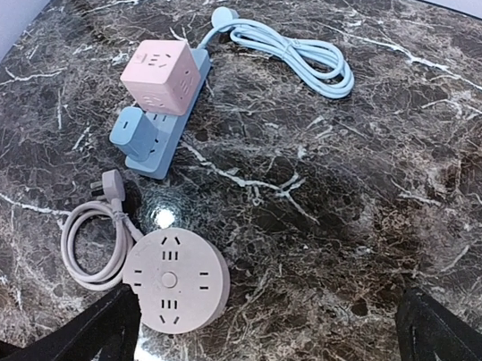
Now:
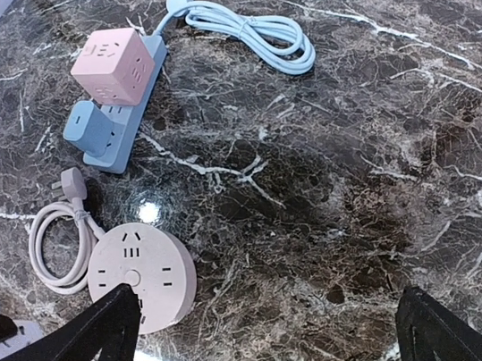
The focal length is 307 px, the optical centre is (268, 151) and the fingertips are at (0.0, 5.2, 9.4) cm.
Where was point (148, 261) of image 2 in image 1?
[186, 265]
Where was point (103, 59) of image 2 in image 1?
[154, 69]
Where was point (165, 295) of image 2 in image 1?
[201, 298]
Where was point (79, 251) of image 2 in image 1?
[114, 250]
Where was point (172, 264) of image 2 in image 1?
[209, 269]
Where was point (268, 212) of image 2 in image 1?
[303, 226]
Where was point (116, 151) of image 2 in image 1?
[159, 158]
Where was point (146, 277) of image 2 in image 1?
[183, 280]
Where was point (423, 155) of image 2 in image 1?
[448, 183]
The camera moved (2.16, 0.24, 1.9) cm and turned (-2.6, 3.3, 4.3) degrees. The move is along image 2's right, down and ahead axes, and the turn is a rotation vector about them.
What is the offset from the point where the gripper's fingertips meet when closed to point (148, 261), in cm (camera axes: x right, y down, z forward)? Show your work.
In image 1: (186, 265)
Lens distortion: too large to triangulate
Depth ≈ 23.7 cm
Right of the camera ≈ -10.2 cm
Down from the camera ≈ 9.4 cm
Offset = (right, down, depth) - fingertips = (-10.2, 9.4, 23.7) - (0.0, 5.2, 9.4) = (-10.2, 4.2, 14.3) cm
Between the fingers? no
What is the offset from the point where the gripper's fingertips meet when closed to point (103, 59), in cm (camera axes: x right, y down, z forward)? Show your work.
In image 1: (154, 69)
Lens distortion: too large to triangulate
Depth ≈ 25.7 cm
Right of the camera ≈ -15.8 cm
Down from the camera ≈ -8.9 cm
Offset = (right, down, depth) - fingertips = (-15.8, -8.9, 25.7) - (0.0, 5.2, 9.4) = (-15.8, -14.1, 16.3) cm
Between the fingers? no
